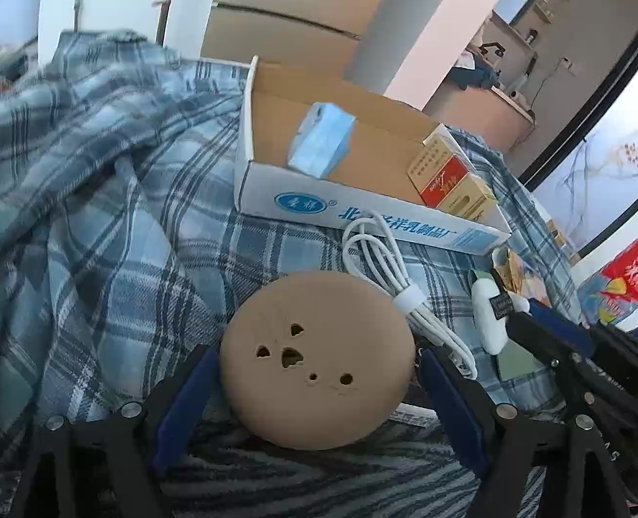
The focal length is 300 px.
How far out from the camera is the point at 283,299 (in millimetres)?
120

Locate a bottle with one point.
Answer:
(633, 280)

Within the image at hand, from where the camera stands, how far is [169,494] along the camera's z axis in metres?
0.059

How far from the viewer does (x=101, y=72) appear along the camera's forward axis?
17.7cm

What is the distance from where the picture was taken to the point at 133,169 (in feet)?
0.522

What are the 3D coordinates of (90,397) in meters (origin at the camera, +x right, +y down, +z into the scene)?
(-0.086, 0.051, 0.080)

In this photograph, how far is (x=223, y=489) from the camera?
0.220ft

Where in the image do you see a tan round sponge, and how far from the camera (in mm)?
[315, 368], 102 mm

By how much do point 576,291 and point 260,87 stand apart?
460 millimetres

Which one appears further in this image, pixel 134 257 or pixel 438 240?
pixel 438 240

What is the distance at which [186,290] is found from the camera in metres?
0.123

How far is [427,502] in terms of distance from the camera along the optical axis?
0.096 meters

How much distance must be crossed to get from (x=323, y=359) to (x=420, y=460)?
6.8 cm

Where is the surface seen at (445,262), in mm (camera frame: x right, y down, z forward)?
(106, 3, 237)

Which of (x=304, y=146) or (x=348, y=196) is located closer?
(x=304, y=146)

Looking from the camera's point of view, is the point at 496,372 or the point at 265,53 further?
the point at 265,53

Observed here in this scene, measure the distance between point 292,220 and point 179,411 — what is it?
134 millimetres

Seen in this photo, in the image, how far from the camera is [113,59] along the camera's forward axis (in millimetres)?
197

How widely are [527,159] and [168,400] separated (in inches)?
87.71
